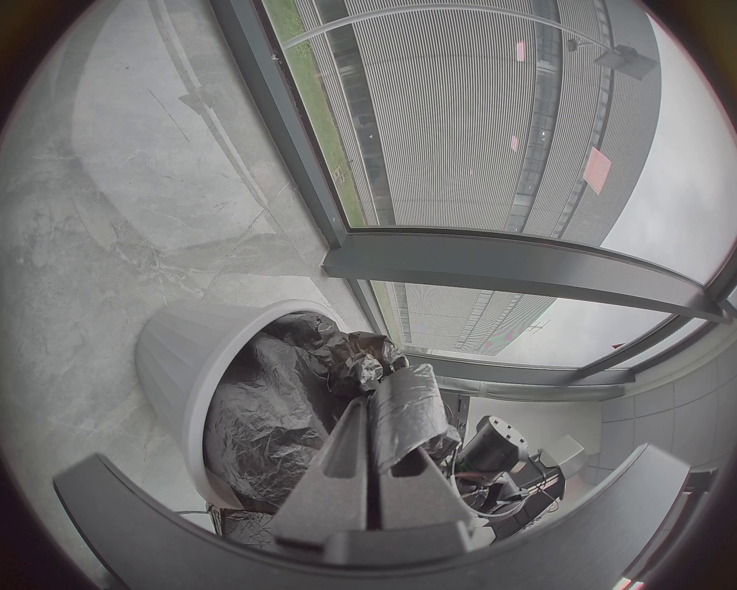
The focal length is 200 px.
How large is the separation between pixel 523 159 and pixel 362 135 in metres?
0.345

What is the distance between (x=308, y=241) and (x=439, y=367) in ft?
5.068

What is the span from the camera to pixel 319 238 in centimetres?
55.3

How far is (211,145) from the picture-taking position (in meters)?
0.213

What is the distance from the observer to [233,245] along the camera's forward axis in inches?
11.97

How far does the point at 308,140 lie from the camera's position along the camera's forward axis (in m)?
0.374

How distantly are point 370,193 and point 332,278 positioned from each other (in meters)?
0.299

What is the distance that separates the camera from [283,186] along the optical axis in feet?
1.271

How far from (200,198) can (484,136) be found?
1.680ft

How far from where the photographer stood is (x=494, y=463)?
13.9cm

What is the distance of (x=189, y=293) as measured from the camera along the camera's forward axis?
23.9 centimetres

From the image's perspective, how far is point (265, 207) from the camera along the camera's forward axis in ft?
1.162

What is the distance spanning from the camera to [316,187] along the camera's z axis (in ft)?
1.446

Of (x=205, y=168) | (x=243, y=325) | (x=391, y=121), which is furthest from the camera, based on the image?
(x=391, y=121)

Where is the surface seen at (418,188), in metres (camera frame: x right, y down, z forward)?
(0.119, -0.261, 0.444)

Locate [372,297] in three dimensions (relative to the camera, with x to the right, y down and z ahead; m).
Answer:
(0.018, 0.009, 0.955)

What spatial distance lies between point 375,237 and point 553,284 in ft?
1.716

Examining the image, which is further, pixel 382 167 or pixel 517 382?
pixel 517 382

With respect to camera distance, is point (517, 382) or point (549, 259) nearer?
point (549, 259)

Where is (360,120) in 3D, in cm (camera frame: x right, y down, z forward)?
(-1.8, -36.1, 32.6)

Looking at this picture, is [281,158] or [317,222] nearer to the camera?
[281,158]

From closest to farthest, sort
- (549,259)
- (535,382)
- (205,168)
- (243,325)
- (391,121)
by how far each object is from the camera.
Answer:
1. (243,325)
2. (205,168)
3. (391,121)
4. (549,259)
5. (535,382)

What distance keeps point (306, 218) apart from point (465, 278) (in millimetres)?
442
